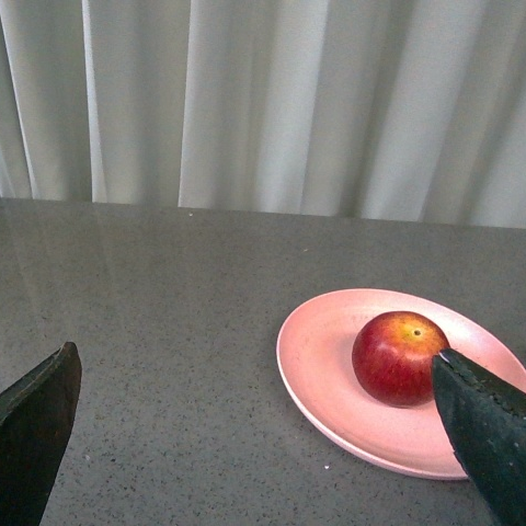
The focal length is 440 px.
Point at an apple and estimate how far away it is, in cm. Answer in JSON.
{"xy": [396, 345], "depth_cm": 35.3}
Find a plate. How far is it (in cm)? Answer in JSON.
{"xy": [355, 427], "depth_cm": 36.6}
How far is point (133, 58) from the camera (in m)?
0.620
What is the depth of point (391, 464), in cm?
31.3
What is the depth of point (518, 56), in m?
0.589
